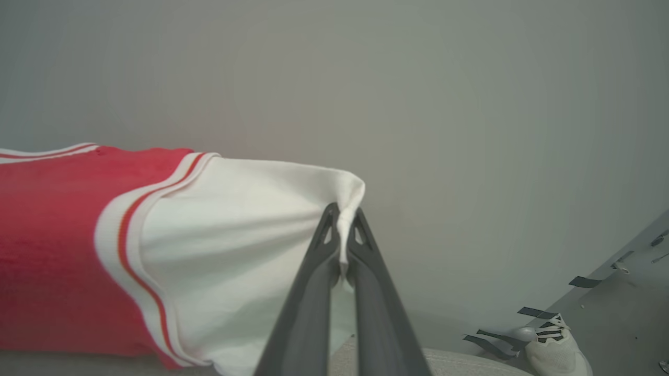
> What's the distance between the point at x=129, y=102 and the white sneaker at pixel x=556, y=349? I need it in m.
I get 0.865 meters.
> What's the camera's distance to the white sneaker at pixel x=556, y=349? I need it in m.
I'd say 0.515 meters.
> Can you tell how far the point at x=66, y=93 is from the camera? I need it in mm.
I'd estimate 296 millimeters.
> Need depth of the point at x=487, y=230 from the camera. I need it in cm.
Roughly 33.1 centimeters from the viewpoint.
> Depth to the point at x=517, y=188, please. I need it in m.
It's 0.292 meters away.
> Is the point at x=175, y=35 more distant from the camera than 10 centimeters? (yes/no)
Yes.
